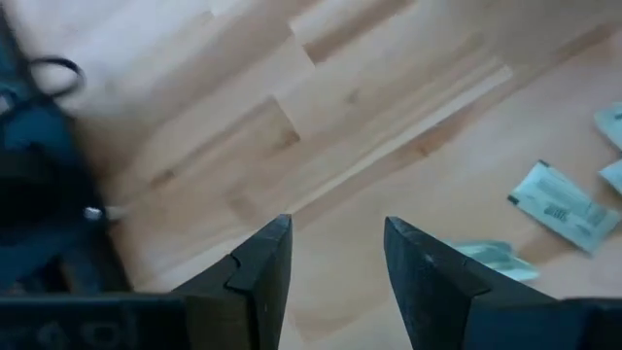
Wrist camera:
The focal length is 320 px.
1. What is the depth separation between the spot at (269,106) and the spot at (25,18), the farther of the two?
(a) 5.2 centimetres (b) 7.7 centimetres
(a)
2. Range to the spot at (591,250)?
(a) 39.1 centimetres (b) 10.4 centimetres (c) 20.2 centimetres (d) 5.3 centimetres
(c)
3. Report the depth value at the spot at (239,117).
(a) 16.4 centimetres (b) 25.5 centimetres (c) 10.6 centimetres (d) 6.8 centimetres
(b)
